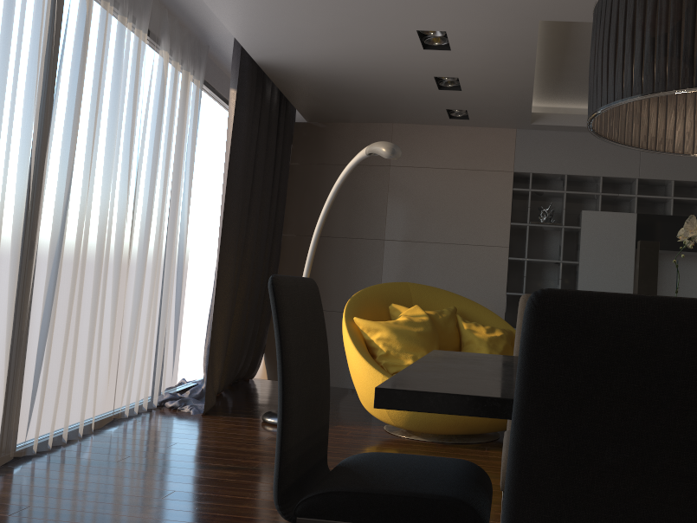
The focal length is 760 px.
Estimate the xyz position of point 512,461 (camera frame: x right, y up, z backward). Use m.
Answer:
(0.22, -0.27, -1.02)

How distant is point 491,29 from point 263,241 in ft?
10.0

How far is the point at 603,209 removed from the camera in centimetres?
702

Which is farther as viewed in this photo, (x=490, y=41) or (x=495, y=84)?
(x=495, y=84)

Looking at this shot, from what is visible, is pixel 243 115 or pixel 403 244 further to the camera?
pixel 403 244

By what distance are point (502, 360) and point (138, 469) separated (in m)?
2.30

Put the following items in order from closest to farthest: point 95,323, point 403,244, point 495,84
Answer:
point 95,323, point 495,84, point 403,244

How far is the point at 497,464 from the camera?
4.28 meters

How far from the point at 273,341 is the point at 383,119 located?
236 centimetres

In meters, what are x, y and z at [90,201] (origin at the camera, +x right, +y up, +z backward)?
(-1.39, 0.33, -4.35)

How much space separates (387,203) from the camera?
23.3 feet

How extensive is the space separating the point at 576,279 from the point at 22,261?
484 cm

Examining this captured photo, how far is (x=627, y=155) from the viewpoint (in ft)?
21.8

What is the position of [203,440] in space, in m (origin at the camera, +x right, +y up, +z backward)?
(-0.83, -1.03, -4.59)

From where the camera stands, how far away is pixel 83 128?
423cm

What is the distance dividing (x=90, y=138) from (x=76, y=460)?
1.65 metres

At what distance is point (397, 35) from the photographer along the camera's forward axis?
15.2ft

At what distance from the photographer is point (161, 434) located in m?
4.72

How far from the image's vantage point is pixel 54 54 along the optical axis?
387 centimetres

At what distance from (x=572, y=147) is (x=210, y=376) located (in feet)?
12.2

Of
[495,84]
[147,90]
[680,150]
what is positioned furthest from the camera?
[495,84]

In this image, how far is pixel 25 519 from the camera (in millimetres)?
3055

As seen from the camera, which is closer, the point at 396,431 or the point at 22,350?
the point at 22,350
